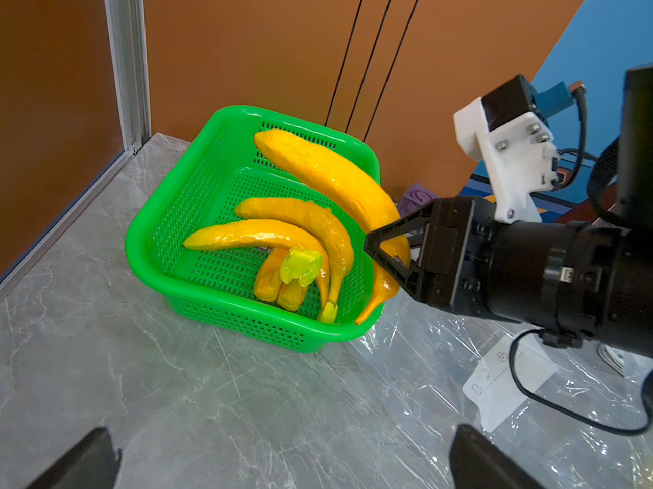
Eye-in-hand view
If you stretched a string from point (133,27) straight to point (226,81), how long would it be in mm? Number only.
155
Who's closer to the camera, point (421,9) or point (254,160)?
point (421,9)
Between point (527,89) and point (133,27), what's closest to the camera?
point (527,89)
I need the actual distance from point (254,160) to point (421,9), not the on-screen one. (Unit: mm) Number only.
322
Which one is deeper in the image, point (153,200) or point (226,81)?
point (226,81)
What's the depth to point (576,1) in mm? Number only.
493
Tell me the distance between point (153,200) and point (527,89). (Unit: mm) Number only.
336
